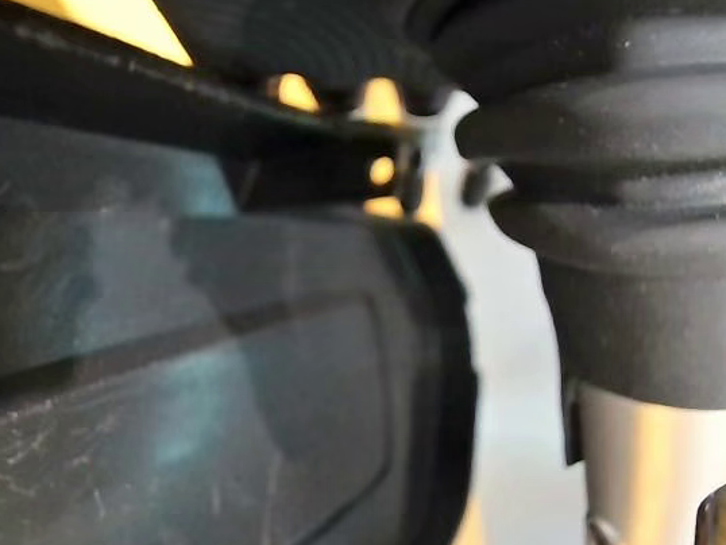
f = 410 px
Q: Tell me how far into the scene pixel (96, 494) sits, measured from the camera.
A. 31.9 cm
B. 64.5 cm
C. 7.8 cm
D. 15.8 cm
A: C
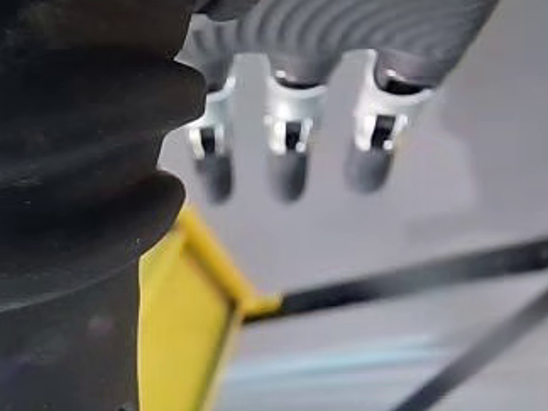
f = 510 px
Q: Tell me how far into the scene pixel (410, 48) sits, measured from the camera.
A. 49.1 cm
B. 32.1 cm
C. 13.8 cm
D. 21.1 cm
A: C
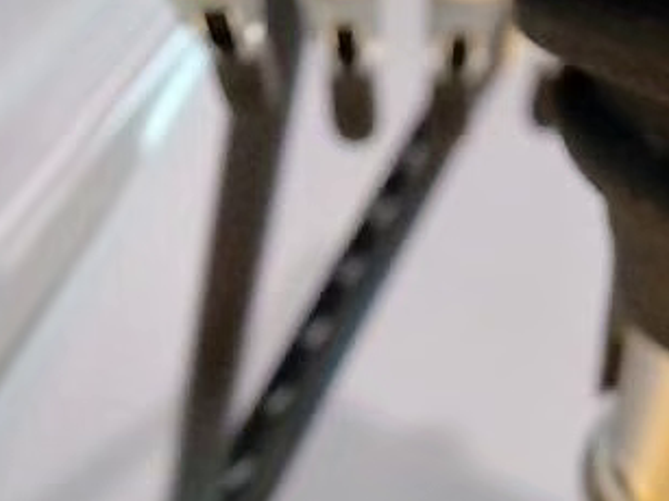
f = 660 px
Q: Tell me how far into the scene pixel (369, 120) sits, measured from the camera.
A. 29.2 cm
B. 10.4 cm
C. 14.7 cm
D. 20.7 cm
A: A
